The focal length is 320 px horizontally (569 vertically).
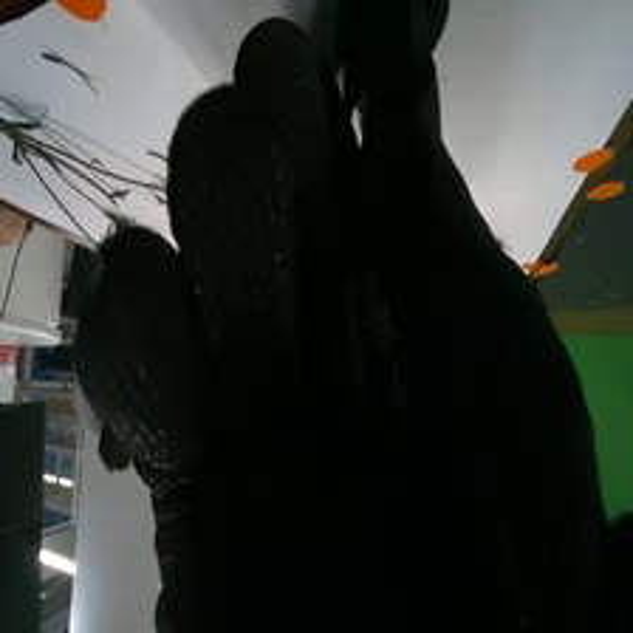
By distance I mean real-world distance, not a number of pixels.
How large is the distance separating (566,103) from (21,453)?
3.202 feet

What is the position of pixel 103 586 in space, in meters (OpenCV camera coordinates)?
(-1.796, 1.269, 2.624)

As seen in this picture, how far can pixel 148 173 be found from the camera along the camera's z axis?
0.541 ft

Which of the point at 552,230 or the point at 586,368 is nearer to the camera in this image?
the point at 552,230

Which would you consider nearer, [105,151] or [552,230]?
[105,151]

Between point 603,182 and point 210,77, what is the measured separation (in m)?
0.18

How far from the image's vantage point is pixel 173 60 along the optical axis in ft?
0.36

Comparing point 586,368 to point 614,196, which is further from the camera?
point 586,368

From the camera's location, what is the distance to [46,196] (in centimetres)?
18.8

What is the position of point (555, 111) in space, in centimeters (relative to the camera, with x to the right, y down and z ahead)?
(8.8, -4.3, 11.9)

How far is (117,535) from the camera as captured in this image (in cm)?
264.3

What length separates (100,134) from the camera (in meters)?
0.14

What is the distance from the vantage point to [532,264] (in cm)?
23.9

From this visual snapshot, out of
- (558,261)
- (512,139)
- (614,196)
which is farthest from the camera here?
(558,261)

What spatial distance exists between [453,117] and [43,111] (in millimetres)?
167

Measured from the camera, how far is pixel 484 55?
0.10 metres

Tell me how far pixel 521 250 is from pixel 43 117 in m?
0.27

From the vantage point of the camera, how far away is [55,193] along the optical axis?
0.605 ft

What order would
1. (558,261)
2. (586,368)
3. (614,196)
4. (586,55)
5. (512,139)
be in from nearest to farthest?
(586,55) → (512,139) → (614,196) → (558,261) → (586,368)

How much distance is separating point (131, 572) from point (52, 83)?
3099 mm

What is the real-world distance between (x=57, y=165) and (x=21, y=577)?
0.81 metres

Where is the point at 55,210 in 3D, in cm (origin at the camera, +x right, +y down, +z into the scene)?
(-16.8, -3.7, 20.0)

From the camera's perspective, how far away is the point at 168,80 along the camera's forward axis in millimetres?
116
